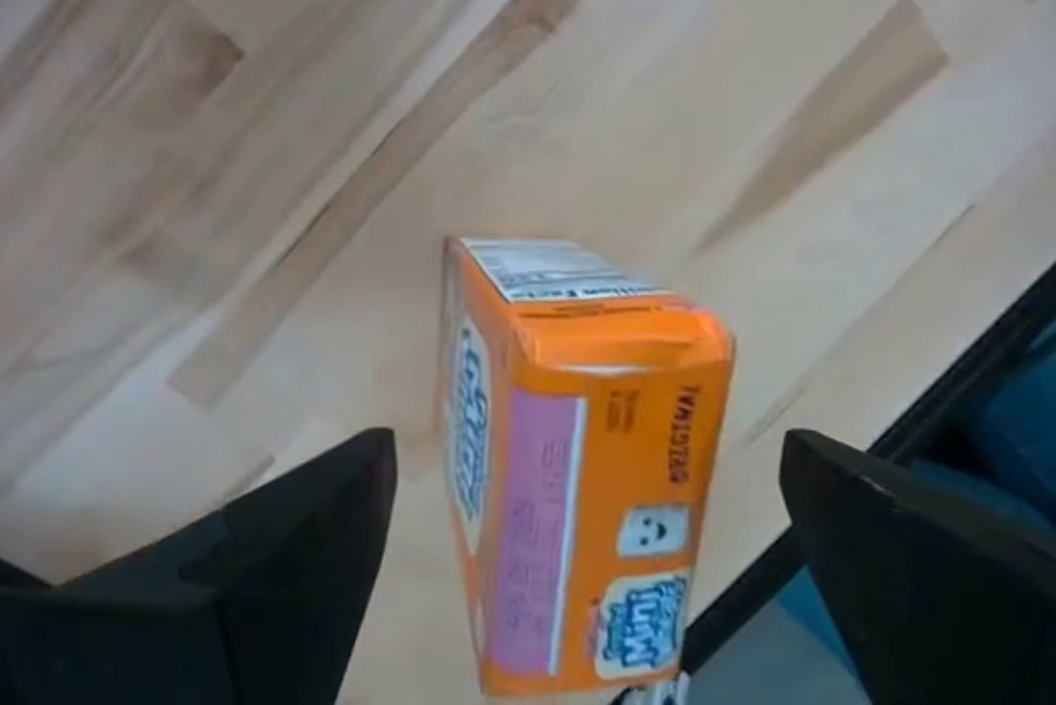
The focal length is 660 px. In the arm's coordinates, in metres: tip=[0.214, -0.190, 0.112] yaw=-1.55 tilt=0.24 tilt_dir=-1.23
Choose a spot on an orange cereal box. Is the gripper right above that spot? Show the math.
Orange cereal box: pixel (584, 382)
Spot straight below the gripper: (591, 452)
Offset right in the image ≈ -0.002 m
Offset up in the image ≈ 0.013 m
Image right, in the arm's axes = (cos(yaw), sin(yaw)) = (cos(-1.55), sin(-1.55)) = (0.021, -1.000)
Image up, in the arm's axes = (-sin(yaw), cos(yaw)) = (1.000, 0.021)
Move = offset right × image right + offset up × image up = -0.002 × (0.021, -1.000) + 0.013 × (1.000, 0.021) = (0.013, 0.002) m
Target = tip + move = (0.214, -0.190) + (0.013, 0.002) = (0.227, -0.188) m
Distance to move = √(0.013² + 0.002²) = 0.013 m
Lined up (within 0.02 m)? 0.013 < 0.02, so yes
